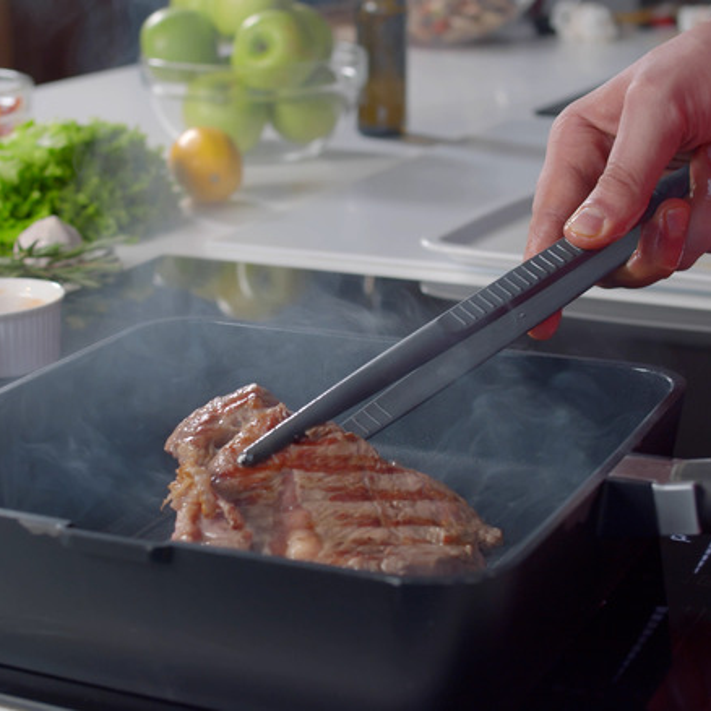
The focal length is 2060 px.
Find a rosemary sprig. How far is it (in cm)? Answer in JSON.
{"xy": [17, 263], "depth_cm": 125.8}
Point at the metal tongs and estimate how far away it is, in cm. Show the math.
Pixel: (463, 328)
Endpoints: (242, 465), (687, 192)
Apparent span = √((687 - 242)² + (465 - 192)²) = 522 px
True span ≈ 23.2 cm
Distance from the camera = focal length × true span / apparent span = 2060 × 23.2 / 522 = 91.6 cm
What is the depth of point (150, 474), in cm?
101.6
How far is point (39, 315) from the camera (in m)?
1.15
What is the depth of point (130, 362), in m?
1.02
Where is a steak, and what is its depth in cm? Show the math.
Pixel: (315, 495)
Endpoints: (166, 450), (494, 544)
Apparent span = √((494 - 166)² + (544 - 450)²) = 341 px
True span ≈ 15.0 cm
Distance from the camera = focal length × true span / apparent span = 2060 × 15.0 / 341 = 90.6 cm
